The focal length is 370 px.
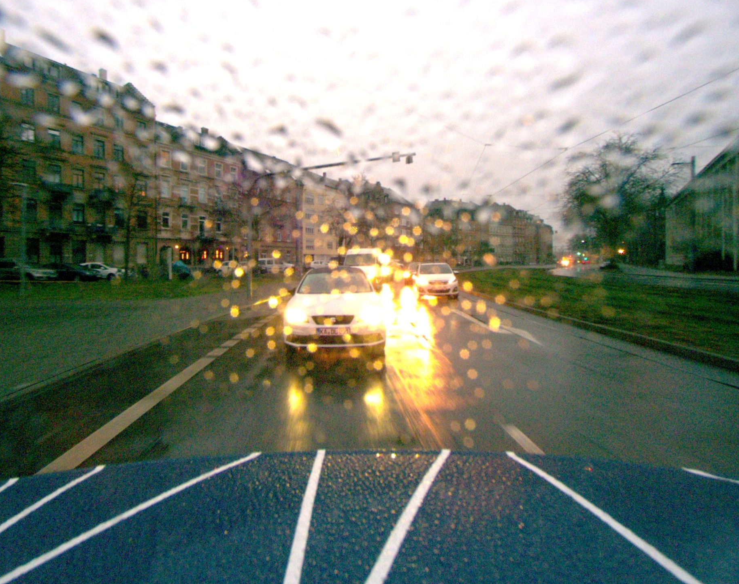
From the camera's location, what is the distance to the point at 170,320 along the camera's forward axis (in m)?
9.94

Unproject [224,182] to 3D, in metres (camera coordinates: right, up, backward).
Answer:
(-20.10, 14.98, -47.33)

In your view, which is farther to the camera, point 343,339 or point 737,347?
point 737,347

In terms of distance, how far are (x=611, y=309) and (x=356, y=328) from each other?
30.6 ft

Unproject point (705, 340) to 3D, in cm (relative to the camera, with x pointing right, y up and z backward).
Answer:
(581, -81, -744)

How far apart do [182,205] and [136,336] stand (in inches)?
1556

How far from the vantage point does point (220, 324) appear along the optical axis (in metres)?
10.0

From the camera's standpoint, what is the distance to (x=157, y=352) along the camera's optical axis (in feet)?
22.5

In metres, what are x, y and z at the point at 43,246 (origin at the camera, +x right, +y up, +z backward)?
(-29.99, 4.14, -29.86)

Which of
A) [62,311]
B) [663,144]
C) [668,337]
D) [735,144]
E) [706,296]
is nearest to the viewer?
[668,337]

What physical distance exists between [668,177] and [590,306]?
1957 inches

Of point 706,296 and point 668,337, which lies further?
point 706,296

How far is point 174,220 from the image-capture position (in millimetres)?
41213

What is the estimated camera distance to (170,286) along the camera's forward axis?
2109 cm

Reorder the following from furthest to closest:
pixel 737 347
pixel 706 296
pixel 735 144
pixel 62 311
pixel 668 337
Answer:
pixel 735 144 > pixel 706 296 > pixel 62 311 > pixel 668 337 > pixel 737 347

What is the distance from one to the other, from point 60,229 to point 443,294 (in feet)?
115

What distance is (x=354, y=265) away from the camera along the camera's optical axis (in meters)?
21.1

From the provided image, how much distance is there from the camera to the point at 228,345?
7468 mm

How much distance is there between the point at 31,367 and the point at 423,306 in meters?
12.5

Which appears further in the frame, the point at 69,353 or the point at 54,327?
the point at 54,327

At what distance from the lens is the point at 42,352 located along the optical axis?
20.5 feet

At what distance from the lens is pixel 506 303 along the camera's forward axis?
13.1m

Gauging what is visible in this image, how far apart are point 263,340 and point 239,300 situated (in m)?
7.99
